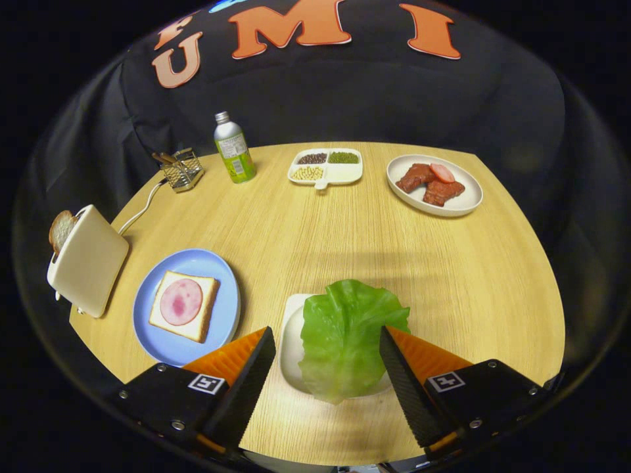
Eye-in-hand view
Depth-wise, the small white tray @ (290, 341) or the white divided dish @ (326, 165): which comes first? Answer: small white tray
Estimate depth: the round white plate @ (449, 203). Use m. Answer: 0.346
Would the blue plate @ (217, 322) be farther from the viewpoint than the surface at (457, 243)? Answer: No
